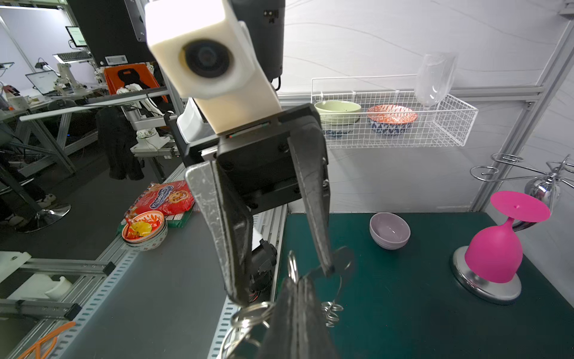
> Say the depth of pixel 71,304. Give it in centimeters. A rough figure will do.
I'd estimate 52 cm.
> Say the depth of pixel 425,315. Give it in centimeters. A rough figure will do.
I'd estimate 50 cm.
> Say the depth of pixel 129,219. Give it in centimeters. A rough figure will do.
I'd estimate 69 cm.
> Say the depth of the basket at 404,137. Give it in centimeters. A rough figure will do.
I'd estimate 54 cm.
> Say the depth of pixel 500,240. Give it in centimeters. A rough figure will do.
I'd estimate 42 cm.
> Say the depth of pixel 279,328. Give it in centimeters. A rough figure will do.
I'd estimate 7 cm.
